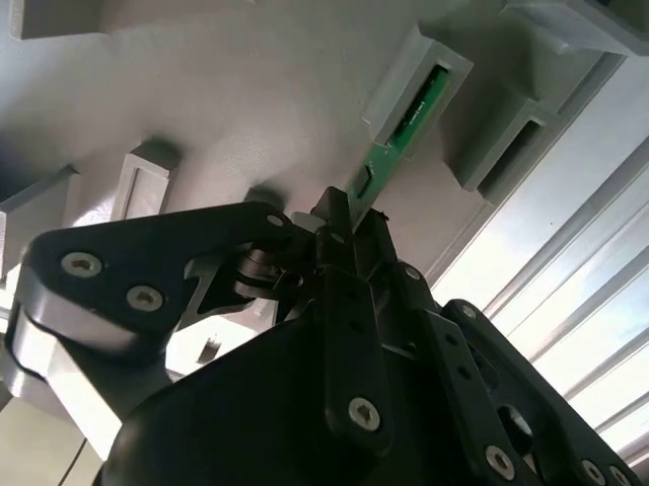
how far between point (579, 452) and point (436, 451)
Answer in centimeters. 3.5
Less than 7 cm between the lens and point (122, 180)? no
How far off is point (432, 218) from whoever took this picture, in centimeters? 17.4
How far off is point (534, 444) from whoever took this picture, in centimeters? 9.0
Find which of point (487, 150) and point (579, 452) lies farther from the camera. point (487, 150)
What's the distance to point (436, 451) from the camera position, in centimeters? 7.3
Distance of point (432, 218) relative to point (616, 88), in centimeters? 8.2
